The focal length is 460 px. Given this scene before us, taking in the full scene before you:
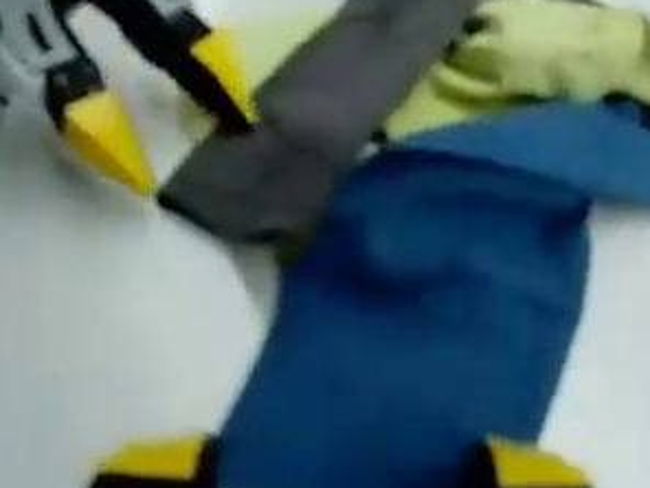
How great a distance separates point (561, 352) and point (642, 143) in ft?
0.365

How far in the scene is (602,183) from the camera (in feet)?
0.519

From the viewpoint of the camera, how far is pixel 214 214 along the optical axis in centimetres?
17.3

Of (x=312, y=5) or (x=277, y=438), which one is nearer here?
(x=277, y=438)

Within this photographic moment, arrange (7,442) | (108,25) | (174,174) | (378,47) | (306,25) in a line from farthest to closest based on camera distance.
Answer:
(108,25), (306,25), (378,47), (174,174), (7,442)

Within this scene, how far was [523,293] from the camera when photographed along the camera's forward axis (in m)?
0.141

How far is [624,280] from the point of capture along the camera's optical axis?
0.153 metres

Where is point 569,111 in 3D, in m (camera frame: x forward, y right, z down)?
(0.162, 0.099, -0.053)

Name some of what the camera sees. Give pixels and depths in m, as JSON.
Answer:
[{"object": "garment", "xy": [427, 297], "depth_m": 0.140}]

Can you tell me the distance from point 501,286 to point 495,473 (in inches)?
2.65

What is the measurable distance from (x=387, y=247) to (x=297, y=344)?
41 mm

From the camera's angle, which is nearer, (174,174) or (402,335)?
(402,335)

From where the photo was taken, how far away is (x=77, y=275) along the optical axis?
165 millimetres

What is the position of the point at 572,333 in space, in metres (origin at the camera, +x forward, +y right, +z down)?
(0.138, 0.083, 0.031)

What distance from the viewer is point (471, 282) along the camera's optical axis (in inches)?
5.49

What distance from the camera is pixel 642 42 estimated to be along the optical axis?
7.04 inches

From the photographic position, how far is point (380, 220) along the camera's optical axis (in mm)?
143

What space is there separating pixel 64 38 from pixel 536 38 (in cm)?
21.0
